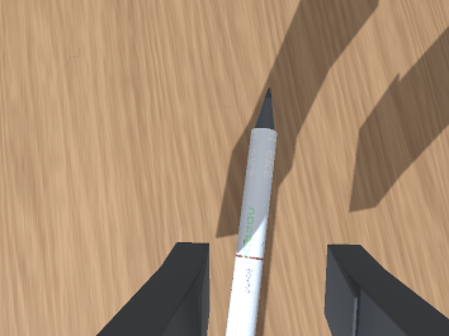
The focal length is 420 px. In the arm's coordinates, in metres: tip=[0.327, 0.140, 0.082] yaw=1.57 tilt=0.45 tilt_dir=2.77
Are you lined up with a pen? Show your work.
Pen: pixel (246, 282)
Going straight down, the gripper lands at: (255, 274)
Gap right in the image ≈ -0.003 m
Gap up in the image ≈ -0.003 m
Image right, in the arm's axes = (cos(yaw), sin(yaw)) = (cos(1.57), sin(1.57)) = (0.001, 1.000)
Image up, in the arm's axes = (-sin(yaw), cos(yaw)) = (-1.000, 0.001)
Move = gap right × image right + gap up × image up = -0.003 × (0.001, 1.000) + (-0.003) × (-1.000, 0.001) = (0.003, -0.003) m
New position = tip + move = (0.327, 0.140) + (0.003, -0.003) = (0.330, 0.137) m
Length of the move = √(0.003² + (-0.003)²) = 0.004 m
Lined up (within 0.02 m)? 0.004 < 0.02, so yes
